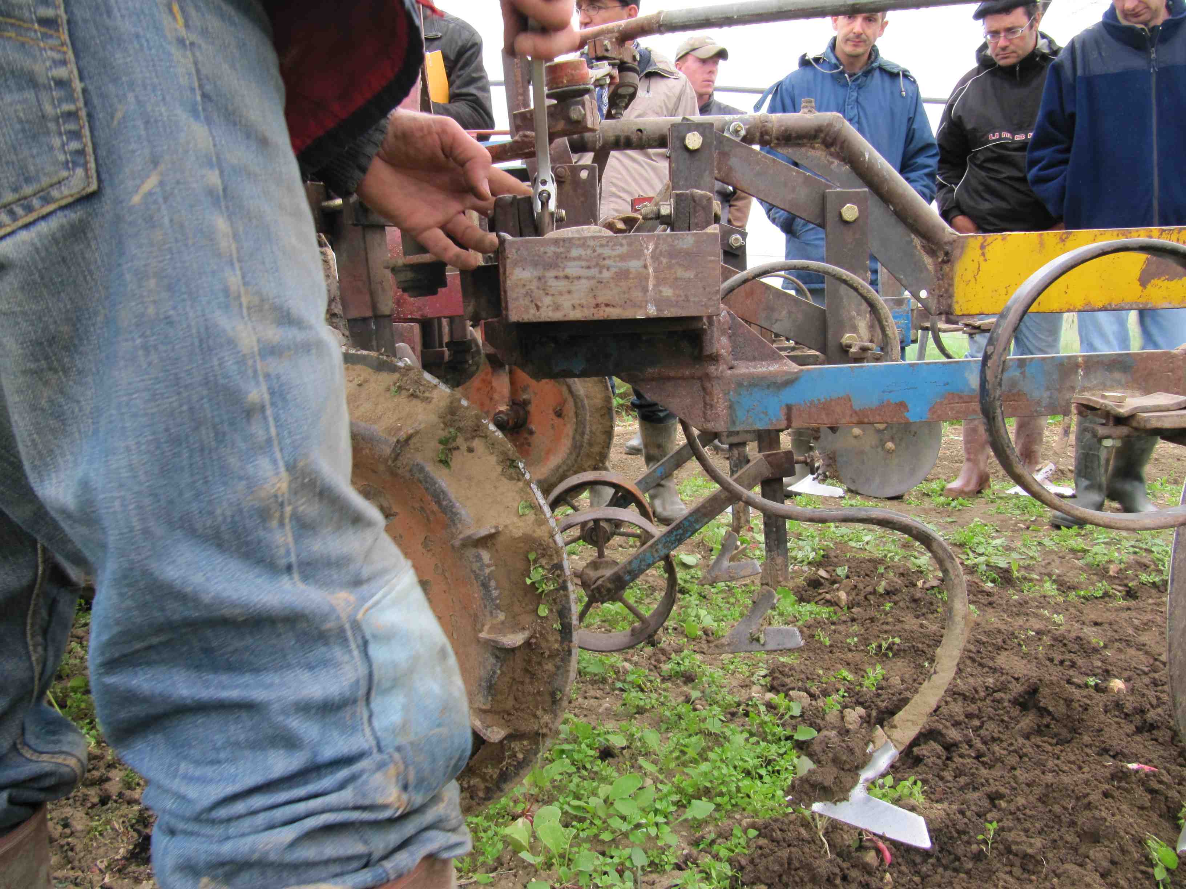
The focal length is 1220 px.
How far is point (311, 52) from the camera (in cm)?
138.0
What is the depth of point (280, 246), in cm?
123.0
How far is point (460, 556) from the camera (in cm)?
174.2
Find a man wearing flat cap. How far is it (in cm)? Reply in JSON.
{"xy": [704, 82], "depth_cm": 429.9}
